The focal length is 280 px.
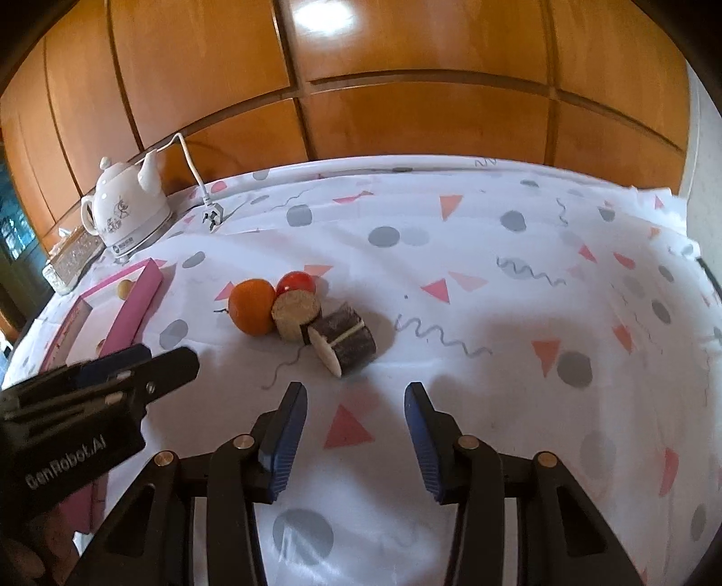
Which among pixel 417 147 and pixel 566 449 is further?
pixel 417 147

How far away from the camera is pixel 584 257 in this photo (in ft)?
0.676

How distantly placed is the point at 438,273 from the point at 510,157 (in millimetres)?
292

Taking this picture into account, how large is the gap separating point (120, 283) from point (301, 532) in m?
0.333

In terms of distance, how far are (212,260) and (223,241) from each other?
0.102 feet

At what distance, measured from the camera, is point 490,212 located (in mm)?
250

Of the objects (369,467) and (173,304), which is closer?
(369,467)

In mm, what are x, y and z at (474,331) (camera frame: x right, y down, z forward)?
(80, 11, 173)

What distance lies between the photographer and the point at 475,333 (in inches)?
6.76

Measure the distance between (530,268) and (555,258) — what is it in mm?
40

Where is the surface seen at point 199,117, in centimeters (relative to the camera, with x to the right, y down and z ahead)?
(-27.5, -35.1, 34.3)

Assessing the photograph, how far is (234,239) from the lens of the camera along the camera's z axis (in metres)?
0.291

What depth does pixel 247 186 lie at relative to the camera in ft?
1.308

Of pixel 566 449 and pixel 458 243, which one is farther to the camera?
pixel 458 243

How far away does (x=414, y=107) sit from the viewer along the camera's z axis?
31.0cm

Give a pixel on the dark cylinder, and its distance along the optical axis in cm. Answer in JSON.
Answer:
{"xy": [345, 345], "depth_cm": 14.8}

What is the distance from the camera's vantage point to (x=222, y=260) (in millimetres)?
272

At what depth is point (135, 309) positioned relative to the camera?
21.9 cm
